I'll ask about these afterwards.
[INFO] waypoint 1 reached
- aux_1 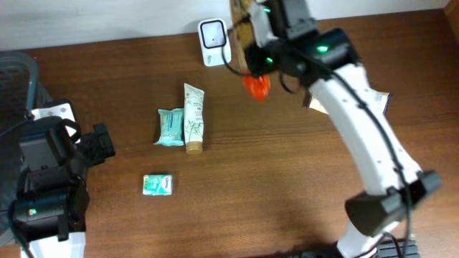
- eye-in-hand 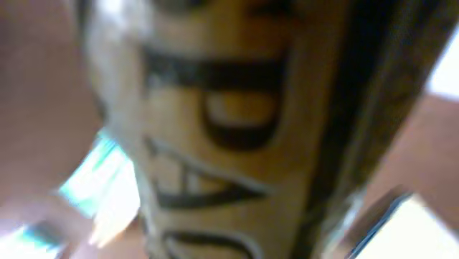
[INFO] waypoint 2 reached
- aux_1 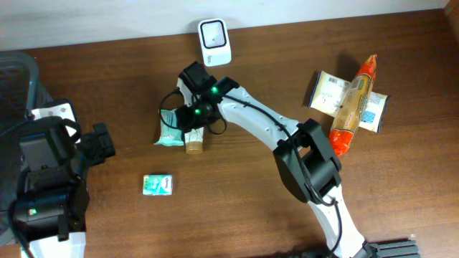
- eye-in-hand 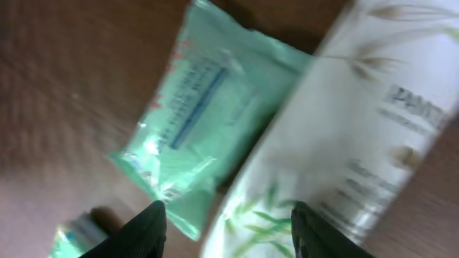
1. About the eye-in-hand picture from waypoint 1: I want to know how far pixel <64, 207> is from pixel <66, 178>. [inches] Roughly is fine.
2 inches
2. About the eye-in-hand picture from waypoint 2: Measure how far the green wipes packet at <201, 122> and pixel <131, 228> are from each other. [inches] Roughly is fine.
3 inches
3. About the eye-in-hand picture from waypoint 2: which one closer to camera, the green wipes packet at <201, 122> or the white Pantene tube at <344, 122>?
the white Pantene tube
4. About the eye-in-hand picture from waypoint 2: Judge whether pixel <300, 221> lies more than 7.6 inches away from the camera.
no
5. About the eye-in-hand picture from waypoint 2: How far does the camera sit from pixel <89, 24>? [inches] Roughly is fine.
8 inches
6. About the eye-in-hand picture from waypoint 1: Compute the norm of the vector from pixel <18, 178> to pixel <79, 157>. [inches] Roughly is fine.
4 inches
